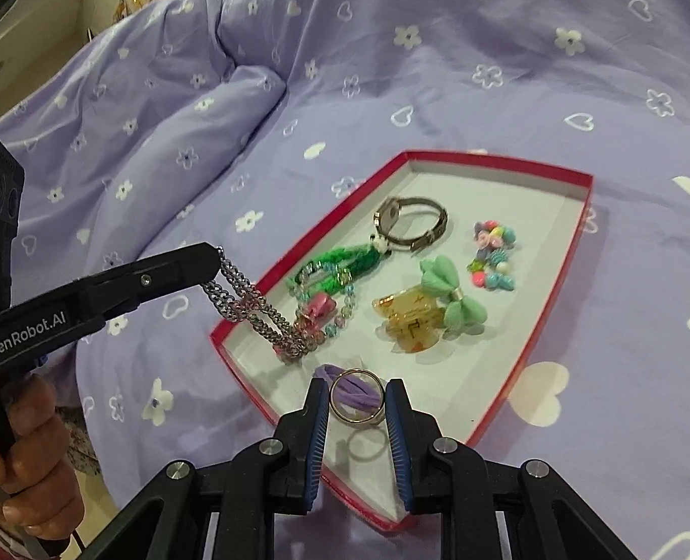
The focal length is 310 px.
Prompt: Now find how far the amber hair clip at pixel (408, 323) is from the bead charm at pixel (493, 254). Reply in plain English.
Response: roughly 8.2 cm

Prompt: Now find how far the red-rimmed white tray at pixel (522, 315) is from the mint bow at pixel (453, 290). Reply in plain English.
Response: roughly 5.0 cm

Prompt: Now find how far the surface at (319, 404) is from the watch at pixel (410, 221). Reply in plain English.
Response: roughly 21.4 cm

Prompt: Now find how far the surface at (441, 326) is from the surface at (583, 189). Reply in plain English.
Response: roughly 18.0 cm

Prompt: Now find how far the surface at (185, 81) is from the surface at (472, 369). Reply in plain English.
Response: roughly 92.1 cm

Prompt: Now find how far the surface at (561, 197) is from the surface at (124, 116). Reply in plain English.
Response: roughly 85.4 cm

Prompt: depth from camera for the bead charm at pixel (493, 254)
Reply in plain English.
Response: It's roughly 20.0 cm from the lens.

